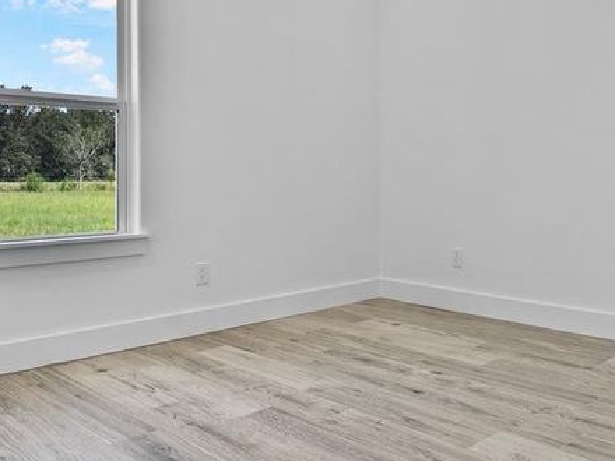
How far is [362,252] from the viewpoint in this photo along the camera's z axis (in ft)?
15.0

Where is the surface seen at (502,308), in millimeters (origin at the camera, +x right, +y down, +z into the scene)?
(1181, 469, 3846)

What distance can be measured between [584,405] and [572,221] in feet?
4.45

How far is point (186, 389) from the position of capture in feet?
9.30

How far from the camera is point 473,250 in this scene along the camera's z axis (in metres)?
4.03

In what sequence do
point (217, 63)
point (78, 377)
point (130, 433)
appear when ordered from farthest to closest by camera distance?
point (217, 63), point (78, 377), point (130, 433)

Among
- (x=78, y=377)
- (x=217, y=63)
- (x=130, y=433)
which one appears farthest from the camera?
(x=217, y=63)

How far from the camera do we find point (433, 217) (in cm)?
427

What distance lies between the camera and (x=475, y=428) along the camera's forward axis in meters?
2.24

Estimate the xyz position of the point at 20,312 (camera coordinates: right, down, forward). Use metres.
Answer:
(-1.25, 0.35, 3.20)

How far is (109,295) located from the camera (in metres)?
3.46

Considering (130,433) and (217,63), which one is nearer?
(130,433)

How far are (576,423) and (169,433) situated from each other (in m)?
1.40

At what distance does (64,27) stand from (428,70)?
2.16 m

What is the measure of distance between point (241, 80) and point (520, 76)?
164 centimetres

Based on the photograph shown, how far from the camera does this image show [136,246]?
352 centimetres

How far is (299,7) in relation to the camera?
4.09 metres

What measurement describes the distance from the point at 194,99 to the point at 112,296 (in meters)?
1.11

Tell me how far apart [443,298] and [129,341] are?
190 centimetres

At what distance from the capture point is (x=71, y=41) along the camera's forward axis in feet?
11.0

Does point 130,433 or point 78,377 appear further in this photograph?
point 78,377

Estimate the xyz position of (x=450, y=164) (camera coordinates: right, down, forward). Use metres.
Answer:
(0.93, -0.43, 4.13)

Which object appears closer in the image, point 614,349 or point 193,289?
point 614,349
